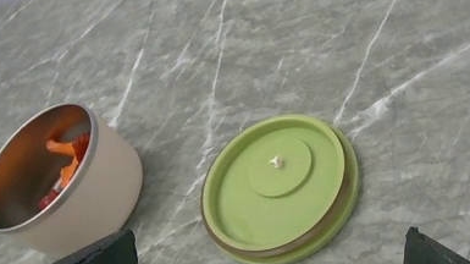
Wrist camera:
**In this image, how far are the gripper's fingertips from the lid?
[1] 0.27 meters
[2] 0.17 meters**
[2]

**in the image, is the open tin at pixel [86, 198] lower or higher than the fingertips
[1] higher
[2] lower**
[1]

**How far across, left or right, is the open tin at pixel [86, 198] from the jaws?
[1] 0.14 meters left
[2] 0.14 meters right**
[1]

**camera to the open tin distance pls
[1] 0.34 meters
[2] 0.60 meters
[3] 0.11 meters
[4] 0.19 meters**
[1]

